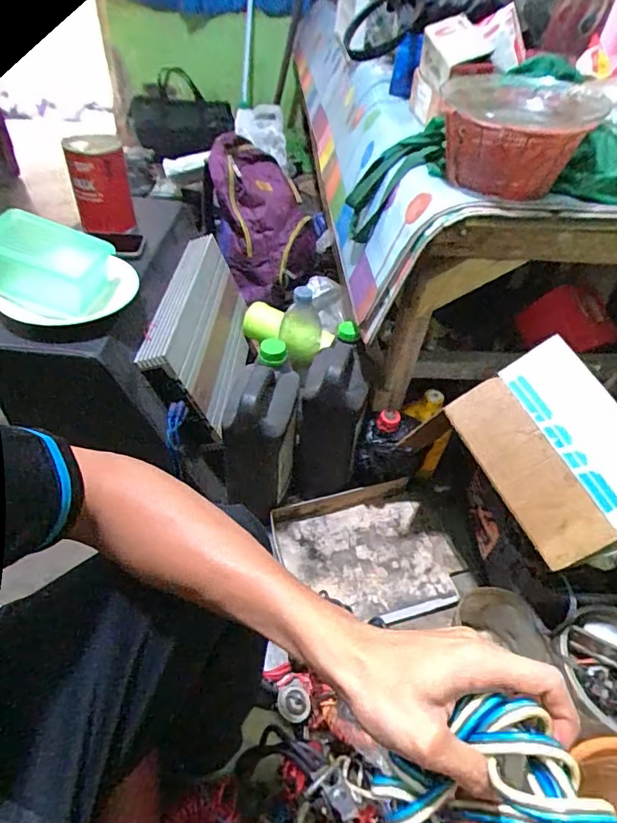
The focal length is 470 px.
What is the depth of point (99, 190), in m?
0.87
